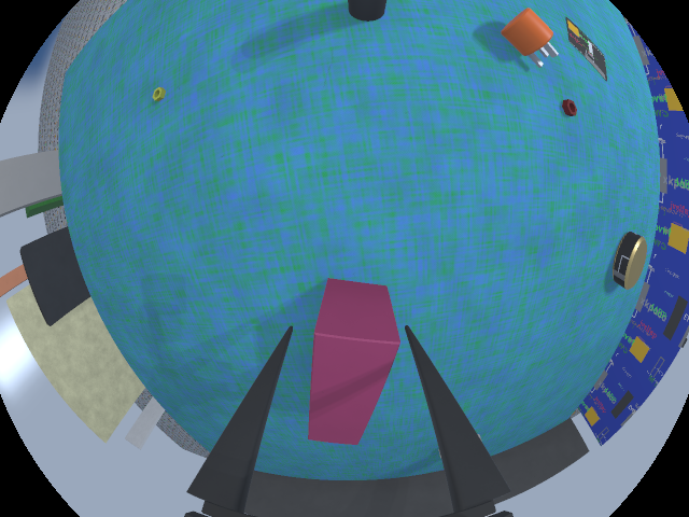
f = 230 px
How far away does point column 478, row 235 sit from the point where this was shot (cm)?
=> Approximately 17.4cm.
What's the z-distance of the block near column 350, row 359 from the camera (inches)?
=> Approximately 5.2in.
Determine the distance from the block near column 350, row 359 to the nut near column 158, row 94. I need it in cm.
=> Approximately 29.5cm.
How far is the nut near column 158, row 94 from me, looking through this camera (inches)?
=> Approximately 5.3in.
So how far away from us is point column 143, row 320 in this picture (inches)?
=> Approximately 9.3in.
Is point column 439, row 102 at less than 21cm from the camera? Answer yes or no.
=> Yes.
